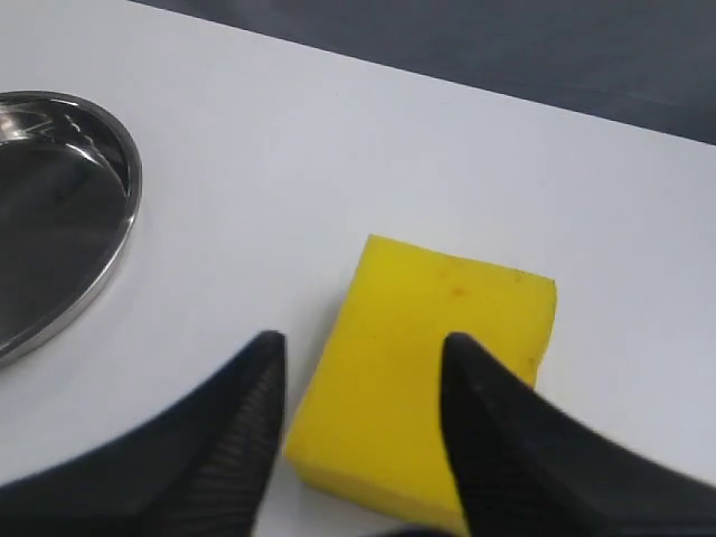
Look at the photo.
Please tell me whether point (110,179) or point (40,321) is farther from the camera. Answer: point (110,179)
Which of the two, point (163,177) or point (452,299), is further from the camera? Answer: point (163,177)
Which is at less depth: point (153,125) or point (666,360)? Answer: point (666,360)
